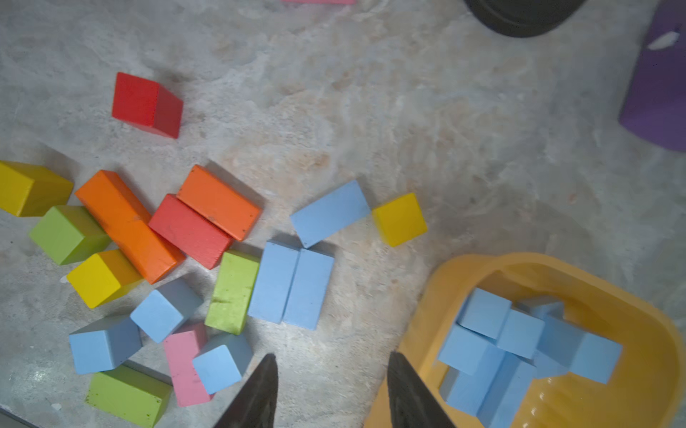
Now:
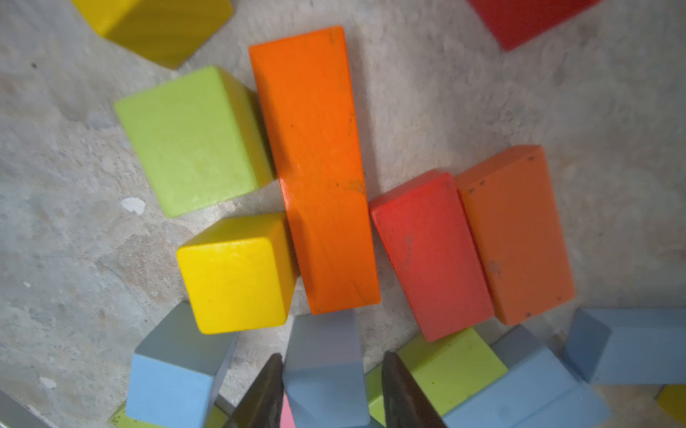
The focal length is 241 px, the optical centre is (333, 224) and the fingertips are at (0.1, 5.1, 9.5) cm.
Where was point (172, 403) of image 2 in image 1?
[94, 355]
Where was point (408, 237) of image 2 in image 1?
[168, 226]
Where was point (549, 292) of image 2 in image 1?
[244, 215]
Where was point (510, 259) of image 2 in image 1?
[215, 211]
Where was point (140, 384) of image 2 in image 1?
[77, 351]
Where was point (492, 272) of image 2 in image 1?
[212, 221]
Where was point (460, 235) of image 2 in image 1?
[188, 213]
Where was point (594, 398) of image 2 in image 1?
[314, 254]
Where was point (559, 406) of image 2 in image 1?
[301, 268]
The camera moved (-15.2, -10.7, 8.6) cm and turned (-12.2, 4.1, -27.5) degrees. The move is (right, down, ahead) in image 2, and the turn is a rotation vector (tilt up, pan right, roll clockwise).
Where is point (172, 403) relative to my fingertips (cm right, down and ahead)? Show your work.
In image 1: (94, 355)
Lens distortion: small
Without the rotation = (94, 355) rotated by (12.2, -4.1, 27.5) degrees = (44, 175)
Parallax in y = 175 - 403 = -228 px
Pixels from centre = 175 - 224 = -49 px
Depth = (focal length · move down - pixels from centre · move ahead) / parallax = (241 · (-10.7) - (-49) · 8.6) / (-228) = (-2578.7 - (-421.4)) / (-228) = -2157.3 / (-228) = 9.5 cm
Right of the camera ≈ -6.4 cm
Down from the camera ≈ 6.6 cm
Offset = (right, down, depth) - fingertips = (-6.4, 6.6, 9.5) - (0.1, 5.1, 9.5) = (-6.5, 1.5, 0.0) cm
Is that point where the fingertips would close? no
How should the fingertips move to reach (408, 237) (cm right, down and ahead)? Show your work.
In image 1: (168, 226)
Lens distortion: small
Without the rotation = (168, 226) rotated by (12.2, -4.1, 27.5) degrees = (164, 84)
Parallax in x = 164 - 408 = -244 px
Pixels from centre = 164 - 333 = -169 px
Depth = (focal length · move right - pixels from centre · move ahead) / parallax = (241 · (-15.2) - (-169) · 8.6) / (-244) = (-3663.2 - (-1453.4)) / (-244) = -2209.8 / (-244) = 9.1 cm
Right of the camera = (x - centre x) · depth / focal length = (408 - 333) · 9.1 / 241 = 2.8 cm
Down from the camera = (y - centre y) · depth / focal length = (237 - 224) · 9.1 / 241 = 0.5 cm
Offset = (right, down, depth) - fingertips = (2.8, 0.5, 9.1) - (0.1, 5.1, 9.5) = (2.7, -4.6, -0.4) cm
Is that point where the fingertips would close? no
